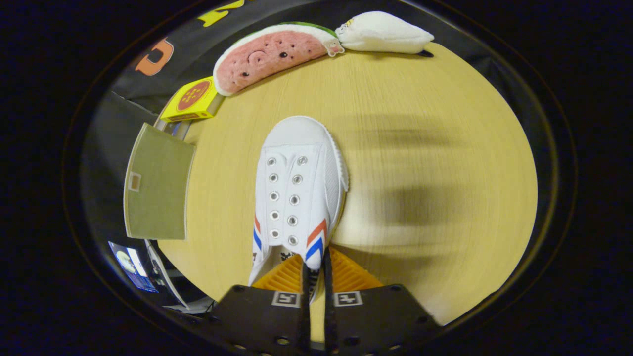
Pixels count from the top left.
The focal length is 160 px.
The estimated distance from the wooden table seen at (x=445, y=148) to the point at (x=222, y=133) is 37 centimeters.
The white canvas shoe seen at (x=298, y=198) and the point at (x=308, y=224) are 3 centimeters apart.
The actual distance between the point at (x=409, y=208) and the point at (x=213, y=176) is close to 31 centimeters.
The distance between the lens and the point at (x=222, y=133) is 27 centimeters.
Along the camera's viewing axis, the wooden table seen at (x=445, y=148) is 14 centimeters out.
